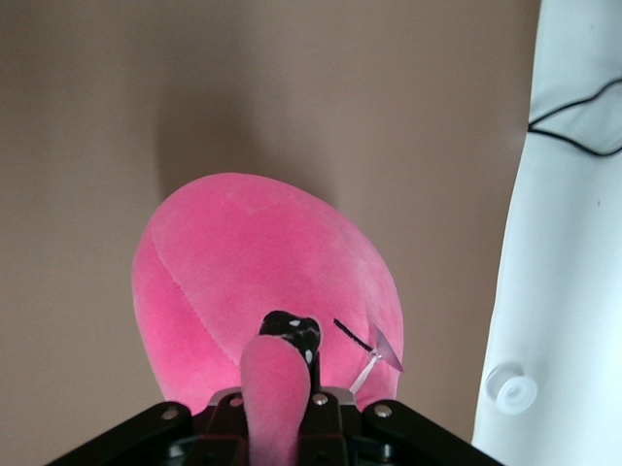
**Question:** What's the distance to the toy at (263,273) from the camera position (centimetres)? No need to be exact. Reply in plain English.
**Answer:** The toy at (263,273) is at a depth of 19 centimetres.

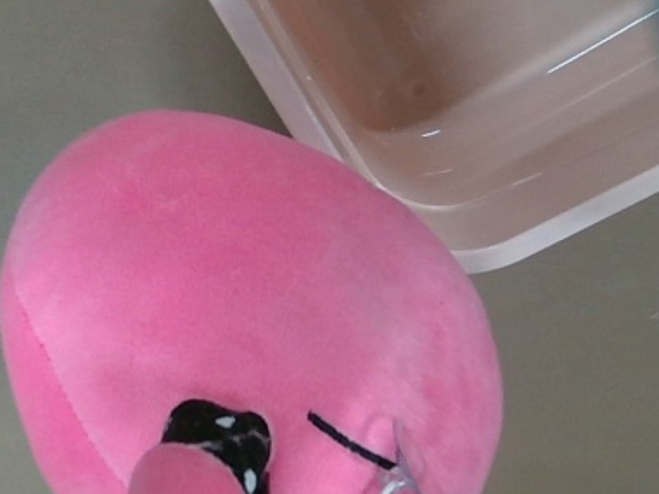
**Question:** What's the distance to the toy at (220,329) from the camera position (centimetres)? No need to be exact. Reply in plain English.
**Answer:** The toy at (220,329) is at a depth of 16 centimetres.

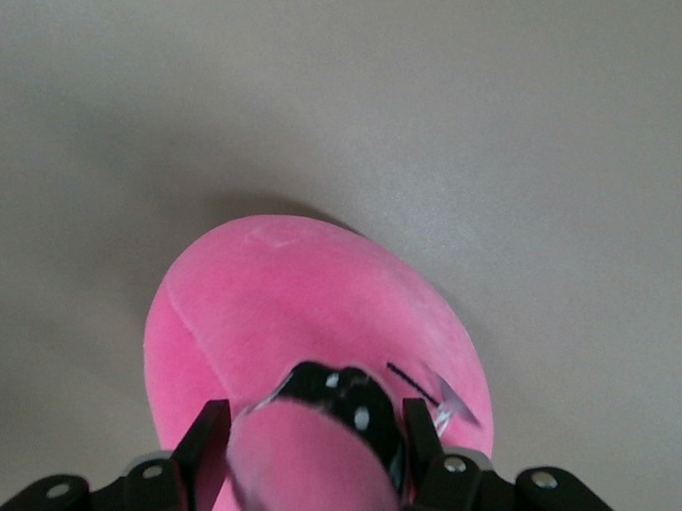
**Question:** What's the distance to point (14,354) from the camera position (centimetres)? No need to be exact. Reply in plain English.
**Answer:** Point (14,354) is at a depth of 28 centimetres.

